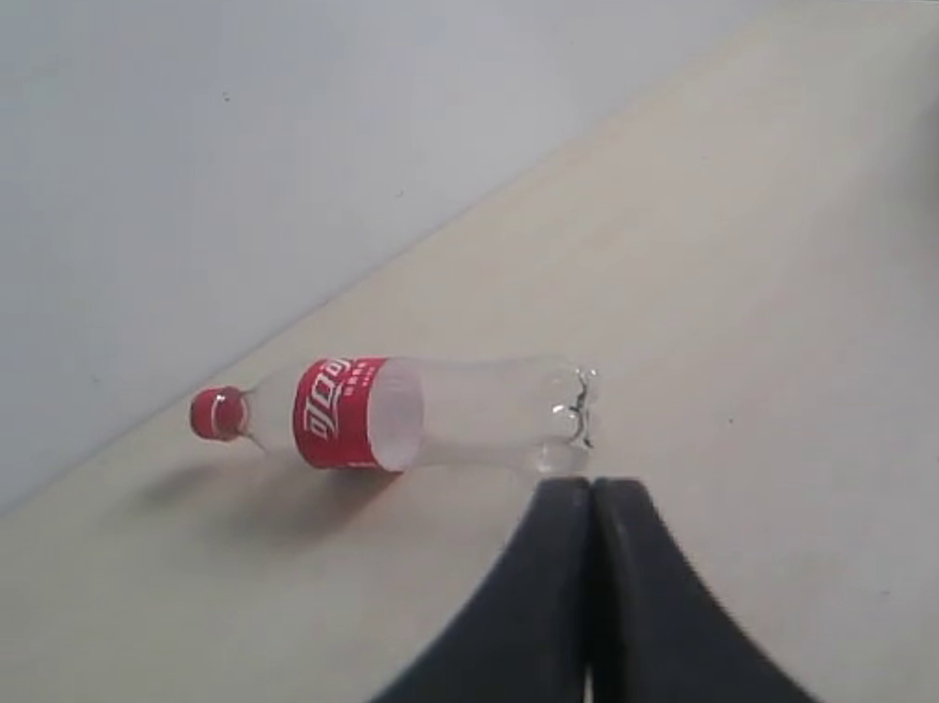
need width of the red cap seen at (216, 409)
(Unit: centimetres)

3.0 centimetres

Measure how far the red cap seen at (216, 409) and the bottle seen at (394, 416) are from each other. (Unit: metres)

0.113 metres

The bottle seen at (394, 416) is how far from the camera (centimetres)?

50.1 centimetres

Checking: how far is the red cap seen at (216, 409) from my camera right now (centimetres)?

53.2 centimetres

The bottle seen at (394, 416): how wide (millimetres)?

62 millimetres

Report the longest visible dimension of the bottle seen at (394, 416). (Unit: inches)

9.1 inches

